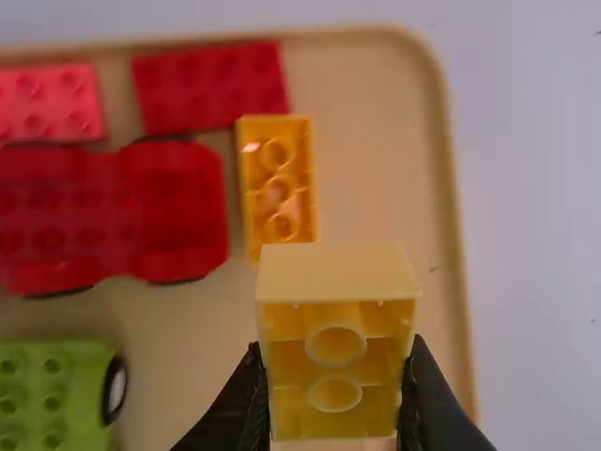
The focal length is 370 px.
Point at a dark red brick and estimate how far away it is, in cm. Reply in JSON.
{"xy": [211, 86], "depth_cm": 15.7}
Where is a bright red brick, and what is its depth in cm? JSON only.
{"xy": [47, 103], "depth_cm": 14.9}
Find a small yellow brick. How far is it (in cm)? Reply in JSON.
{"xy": [278, 188], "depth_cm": 16.4}
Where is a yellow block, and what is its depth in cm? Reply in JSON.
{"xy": [336, 376], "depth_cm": 7.2}
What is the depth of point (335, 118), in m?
0.188
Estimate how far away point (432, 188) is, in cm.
20.2
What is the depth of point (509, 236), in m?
0.216
